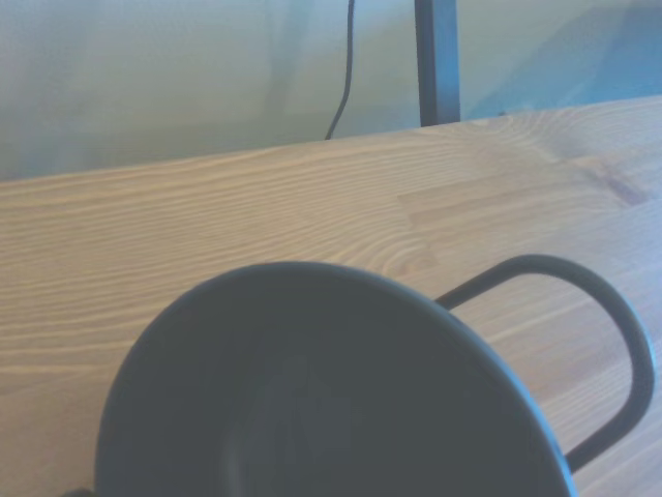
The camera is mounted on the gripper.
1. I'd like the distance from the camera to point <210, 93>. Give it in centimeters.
Approximately 70.2 centimeters.
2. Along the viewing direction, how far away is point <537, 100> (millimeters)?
The camera is 1070 millimeters from point <537, 100>.
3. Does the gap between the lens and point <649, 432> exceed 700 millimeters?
No.
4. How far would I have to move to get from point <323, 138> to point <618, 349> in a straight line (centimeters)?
Around 57.9 centimeters, point to point.
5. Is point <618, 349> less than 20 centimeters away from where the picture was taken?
No.
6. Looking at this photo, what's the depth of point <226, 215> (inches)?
Point <226, 215> sits about 11.3 inches away.
